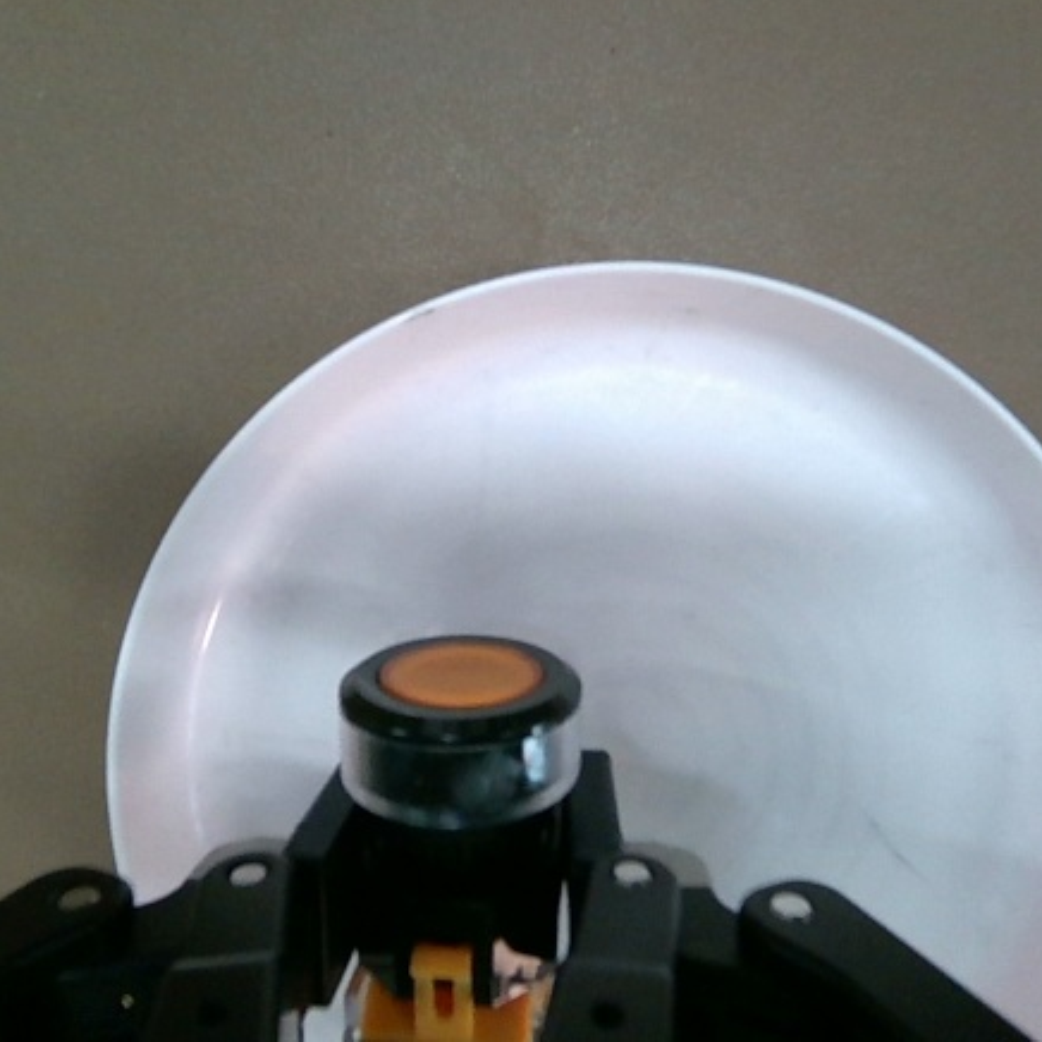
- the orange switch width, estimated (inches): 1.3
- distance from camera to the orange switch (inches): 4.9
